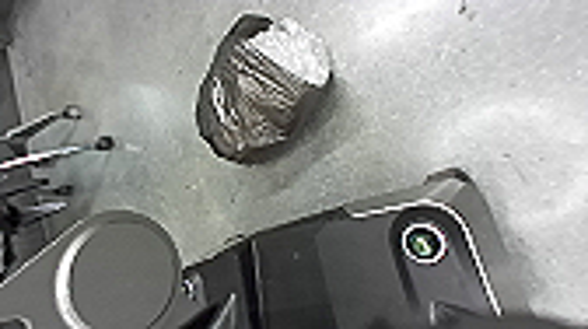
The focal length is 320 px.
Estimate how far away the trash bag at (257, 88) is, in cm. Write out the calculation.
True size ≈ 24.7 cm
Edge pixels: (212, 68), (314, 115)
Size in the image = sqrt((314 - 212)^2 + (115 - 68)^2) = 112 px
Distance from the camera = focal length * true size / size in the image = 320 * 24.7 / 112 = 70.6 cm
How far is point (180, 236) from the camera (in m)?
1.170
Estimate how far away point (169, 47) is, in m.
1.159
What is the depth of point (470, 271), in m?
0.384
